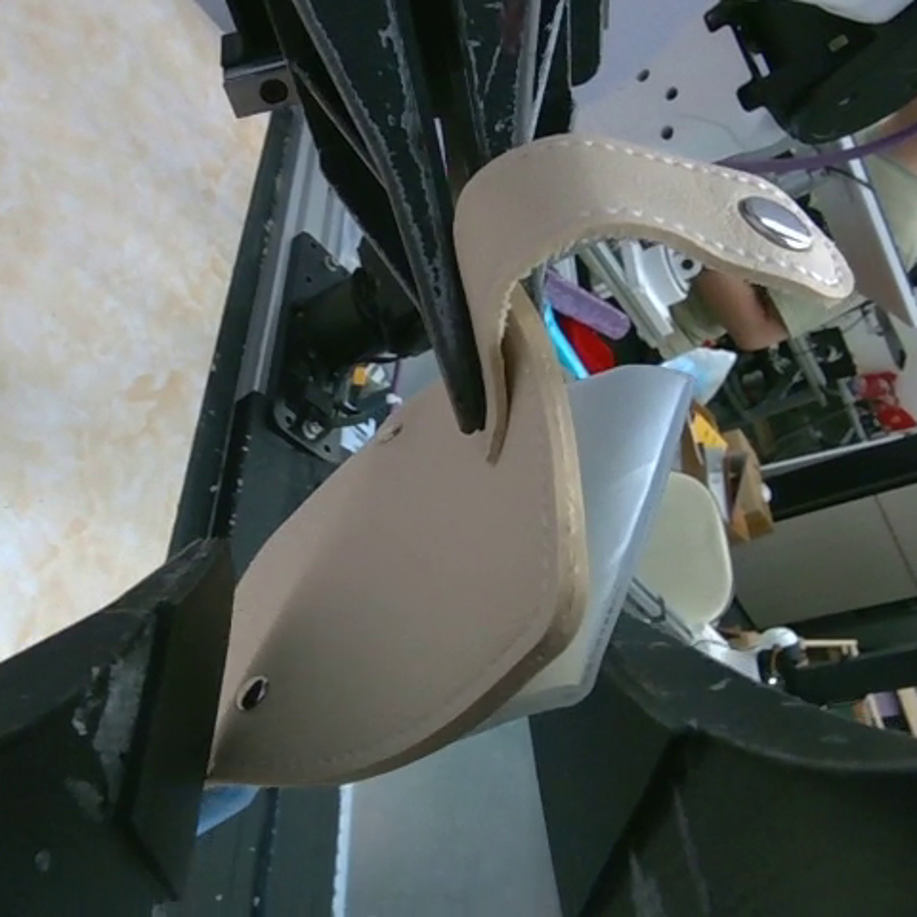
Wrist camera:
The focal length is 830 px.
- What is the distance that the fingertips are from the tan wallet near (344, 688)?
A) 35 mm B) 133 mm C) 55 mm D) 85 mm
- A
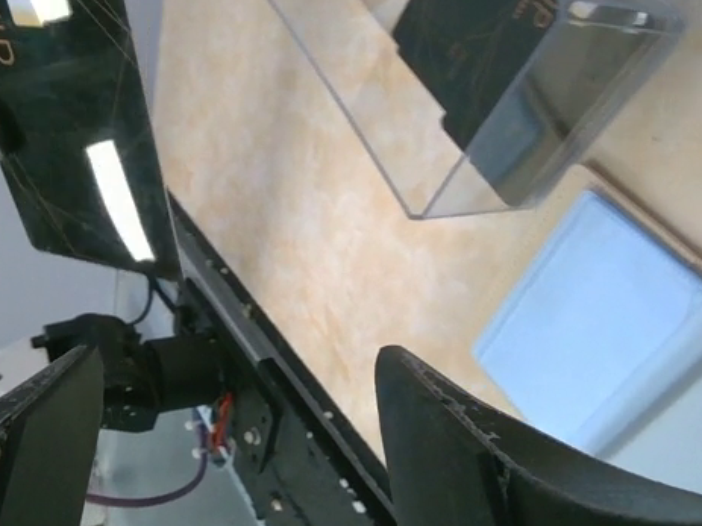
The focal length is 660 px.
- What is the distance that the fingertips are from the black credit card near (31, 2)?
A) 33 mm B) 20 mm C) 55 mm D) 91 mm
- D
